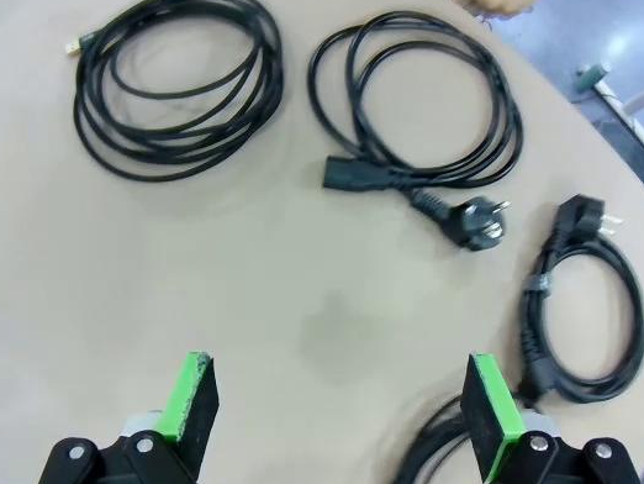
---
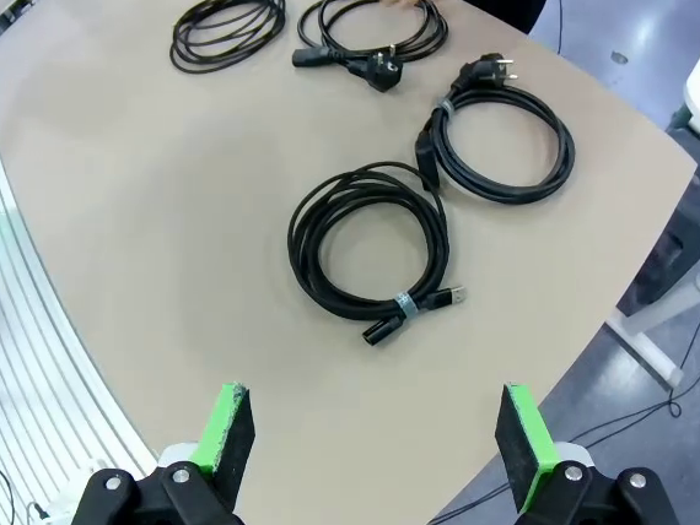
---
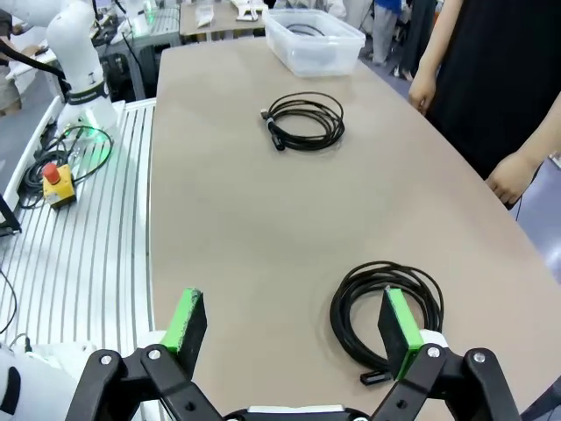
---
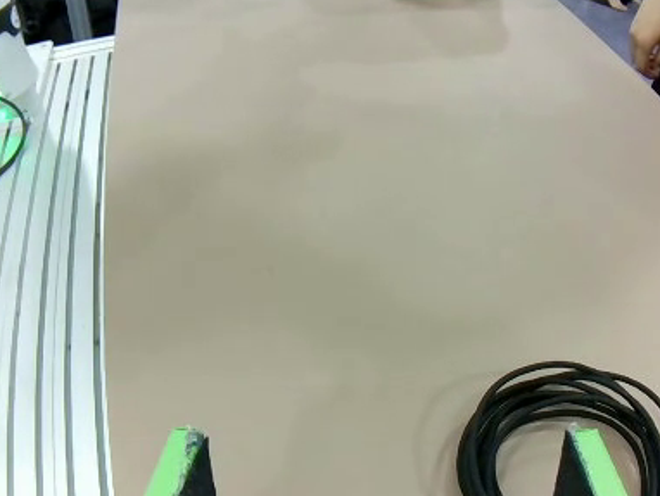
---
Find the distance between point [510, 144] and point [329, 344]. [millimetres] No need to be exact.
280mm

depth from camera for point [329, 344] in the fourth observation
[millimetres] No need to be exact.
407mm

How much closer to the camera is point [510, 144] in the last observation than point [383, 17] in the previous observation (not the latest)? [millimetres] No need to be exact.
2306mm

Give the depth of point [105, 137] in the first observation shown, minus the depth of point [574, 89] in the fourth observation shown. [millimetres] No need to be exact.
-348mm

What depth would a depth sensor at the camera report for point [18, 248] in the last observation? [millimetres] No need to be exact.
666mm

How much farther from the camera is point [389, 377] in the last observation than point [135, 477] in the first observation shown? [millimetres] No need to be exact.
305mm

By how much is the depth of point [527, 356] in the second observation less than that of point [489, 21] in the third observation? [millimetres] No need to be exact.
161mm

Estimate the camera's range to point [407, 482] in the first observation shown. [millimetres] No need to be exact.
275mm

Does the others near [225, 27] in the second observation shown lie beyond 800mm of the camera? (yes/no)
No

